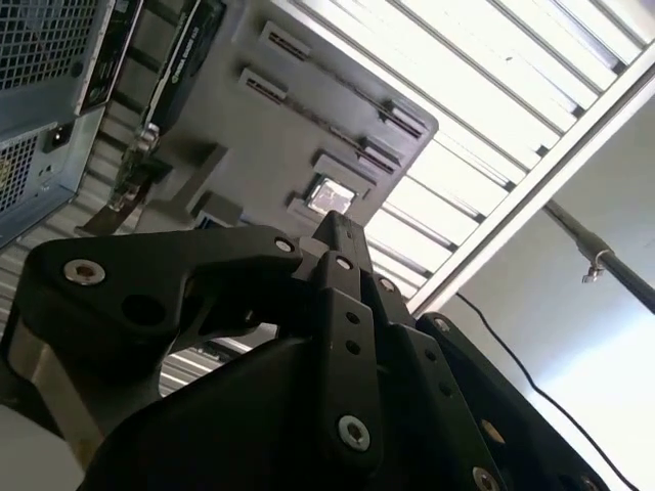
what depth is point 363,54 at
The range from the camera to point 363,54 is 0.315 metres.

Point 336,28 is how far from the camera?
The estimated depth of point 336,28 from the camera is 0.306 metres.

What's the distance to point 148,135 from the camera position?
The estimated depth of point 148,135 from the camera is 0.276 metres.

